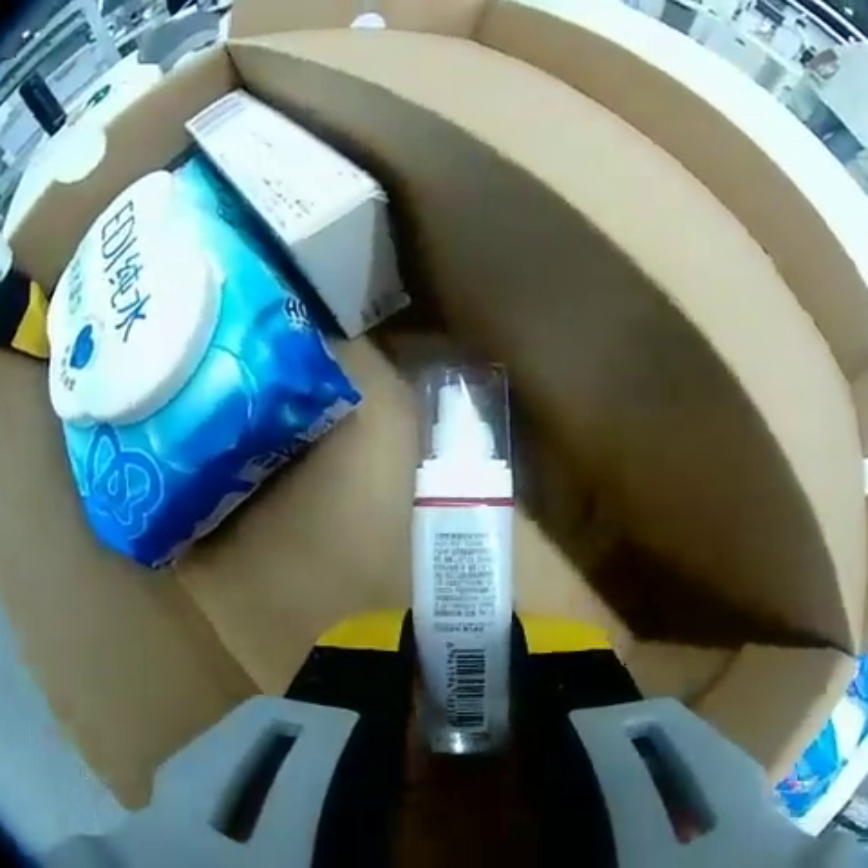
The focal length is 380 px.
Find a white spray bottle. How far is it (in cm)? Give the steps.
Position in the image: (462, 543)
Opposite edges: (410, 556), (513, 559)
Apparent span = sqrt((513 - 410)^2 + (559 - 556)^2) = 103 px
True span: about 2.8 cm
Distance from the camera = focal length * true span / apparent span = 380 * 2.8 / 103 = 10.3 cm
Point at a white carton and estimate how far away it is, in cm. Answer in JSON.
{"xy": [304, 190], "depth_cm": 7.4}
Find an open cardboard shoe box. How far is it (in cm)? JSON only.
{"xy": [711, 362], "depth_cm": 4.7}
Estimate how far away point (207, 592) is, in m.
0.117
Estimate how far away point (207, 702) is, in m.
0.084
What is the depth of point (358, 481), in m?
0.127
